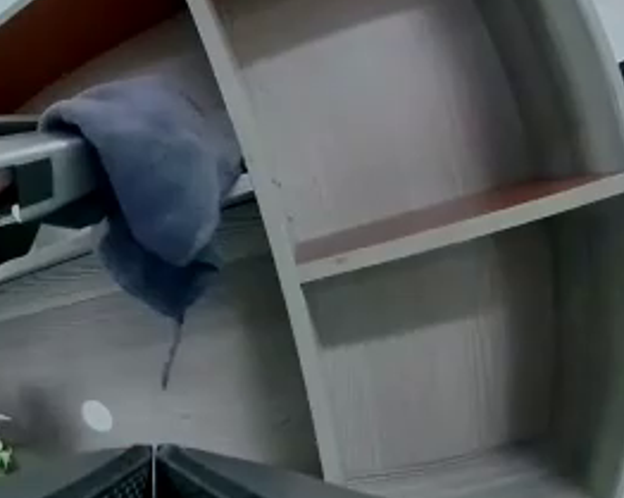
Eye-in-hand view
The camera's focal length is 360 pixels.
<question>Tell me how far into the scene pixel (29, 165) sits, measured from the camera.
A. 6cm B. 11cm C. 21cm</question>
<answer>B</answer>
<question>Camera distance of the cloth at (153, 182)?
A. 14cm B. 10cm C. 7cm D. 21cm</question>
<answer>A</answer>
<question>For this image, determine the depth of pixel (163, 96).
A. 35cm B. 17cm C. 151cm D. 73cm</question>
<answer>B</answer>
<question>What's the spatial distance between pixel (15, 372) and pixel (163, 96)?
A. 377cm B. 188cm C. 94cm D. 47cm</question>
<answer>D</answer>
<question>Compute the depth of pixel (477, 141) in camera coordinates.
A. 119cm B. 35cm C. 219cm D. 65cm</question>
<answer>B</answer>
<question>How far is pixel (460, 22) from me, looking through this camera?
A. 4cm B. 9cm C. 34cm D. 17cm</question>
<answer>C</answer>
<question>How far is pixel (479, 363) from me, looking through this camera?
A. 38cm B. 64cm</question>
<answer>A</answer>
